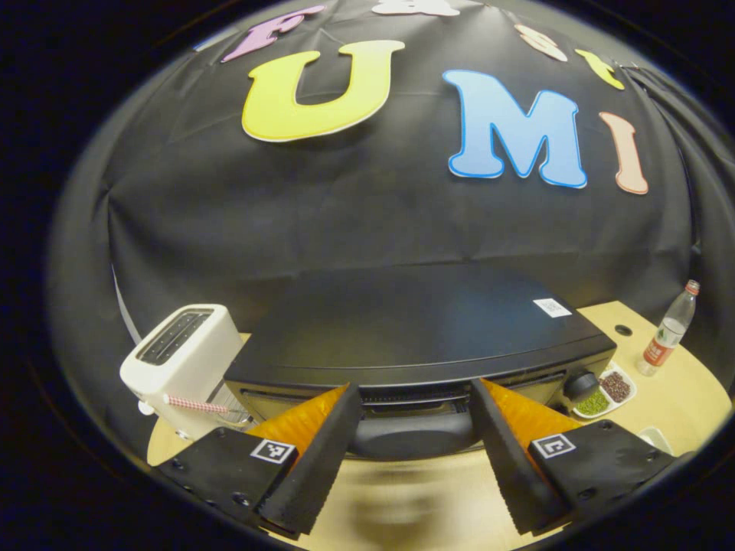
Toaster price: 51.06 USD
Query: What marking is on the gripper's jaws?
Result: Each side has a square black-and-white tag marker.
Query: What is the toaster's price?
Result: 51.06 USD
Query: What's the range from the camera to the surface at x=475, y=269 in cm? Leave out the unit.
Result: 33.4
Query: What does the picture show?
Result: It shows a wide-angle view from a gripper facing a black appliance on a table, with a toaster, a bottle and a dish around it.
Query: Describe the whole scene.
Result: A two-jawed gripper with black and orange fingers reaches toward a black oven-like appliance on a light wooden table. A white toaster stands to the left, and a bottle and a white dish holding green and dark red bits are to the right. Behind them hangs a black cloth with large colourful letters on it.
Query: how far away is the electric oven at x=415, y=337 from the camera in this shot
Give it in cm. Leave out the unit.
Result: 19.3
